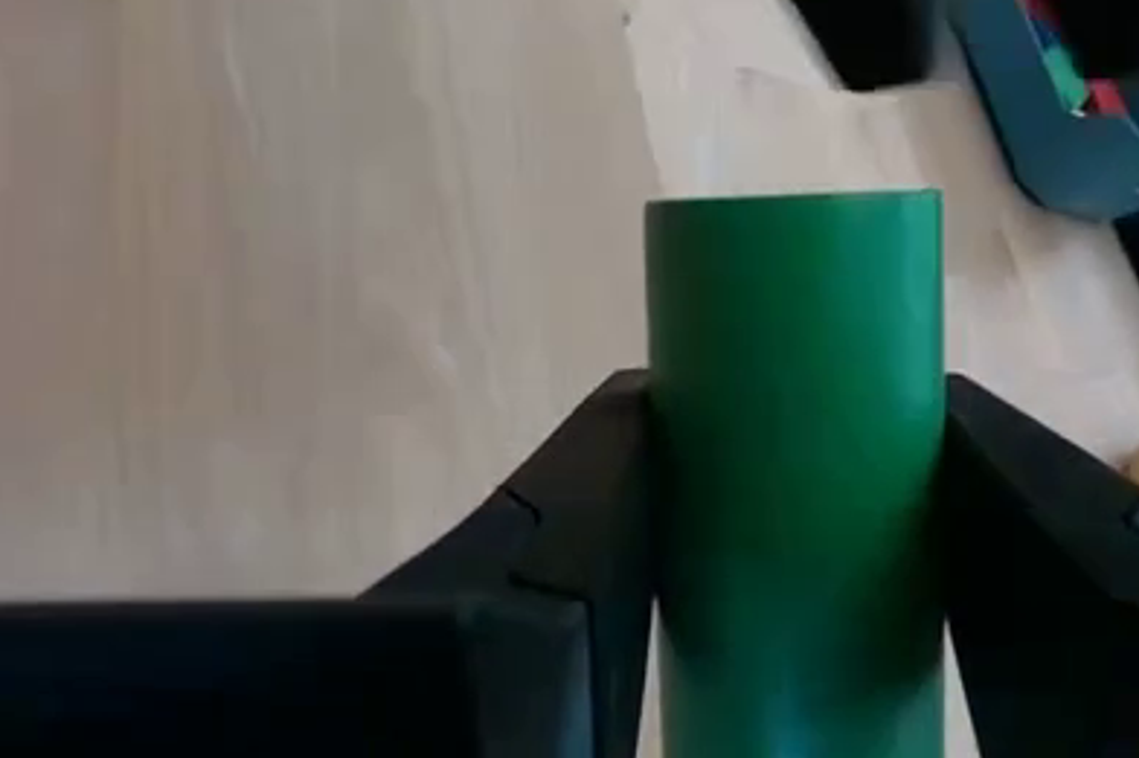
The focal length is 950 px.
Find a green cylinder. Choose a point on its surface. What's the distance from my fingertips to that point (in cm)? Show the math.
Where the fingertips would meet: at (789, 404), depth ≈ 10.9 cm
Green cylinder: at (794, 280), depth ≈ 8.4 cm
Forward = object depth − fingertip depth = 8.4 − 10.9 = -2.5 cm
Right of the fingertips ≈ -0.2 cm
Down from the fingertips ≈ -1.5 cm
Total distance = √(forward² + right² + down²) = √((-2.5)² + (-0.2)² + (-1.5)²) = 2.9 cm
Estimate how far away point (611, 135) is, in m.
0.28
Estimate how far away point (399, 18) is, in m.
0.24
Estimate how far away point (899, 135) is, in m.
0.38
